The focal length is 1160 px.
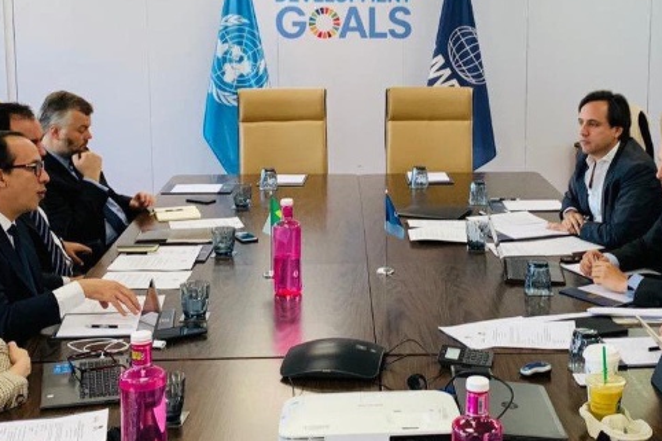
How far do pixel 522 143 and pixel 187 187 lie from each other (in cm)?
312

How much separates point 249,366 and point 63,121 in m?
2.44

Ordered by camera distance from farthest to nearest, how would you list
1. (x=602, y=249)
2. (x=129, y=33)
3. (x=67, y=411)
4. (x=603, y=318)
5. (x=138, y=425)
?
(x=129, y=33) → (x=602, y=249) → (x=603, y=318) → (x=67, y=411) → (x=138, y=425)

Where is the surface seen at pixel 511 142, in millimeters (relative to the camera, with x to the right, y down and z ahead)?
(1231, -533, 7914)

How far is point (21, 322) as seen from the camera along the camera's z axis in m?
3.06

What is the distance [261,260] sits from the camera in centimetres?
394

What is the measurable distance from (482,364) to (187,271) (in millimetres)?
1433

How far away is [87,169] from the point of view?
16.4 ft

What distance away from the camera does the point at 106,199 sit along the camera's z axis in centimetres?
502

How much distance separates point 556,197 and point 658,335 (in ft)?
8.39

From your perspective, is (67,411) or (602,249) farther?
(602,249)

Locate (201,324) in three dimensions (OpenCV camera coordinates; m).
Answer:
(-0.34, 0.27, 3.05)

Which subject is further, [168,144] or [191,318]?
[168,144]

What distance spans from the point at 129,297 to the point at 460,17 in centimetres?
482

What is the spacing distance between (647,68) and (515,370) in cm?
563

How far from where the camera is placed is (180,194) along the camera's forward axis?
17.7ft

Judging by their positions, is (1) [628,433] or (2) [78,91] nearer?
(1) [628,433]

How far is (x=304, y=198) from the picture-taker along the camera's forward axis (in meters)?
5.24

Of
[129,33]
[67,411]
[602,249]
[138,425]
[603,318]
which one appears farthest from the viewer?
[129,33]

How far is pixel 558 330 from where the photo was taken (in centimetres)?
297

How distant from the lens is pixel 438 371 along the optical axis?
266 cm

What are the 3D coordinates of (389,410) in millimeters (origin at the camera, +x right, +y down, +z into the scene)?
(102, 332, 2023)

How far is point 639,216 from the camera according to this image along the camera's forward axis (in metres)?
4.40
